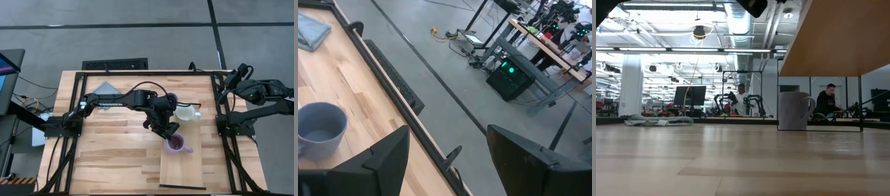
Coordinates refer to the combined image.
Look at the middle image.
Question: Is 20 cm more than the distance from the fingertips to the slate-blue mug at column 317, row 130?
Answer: no

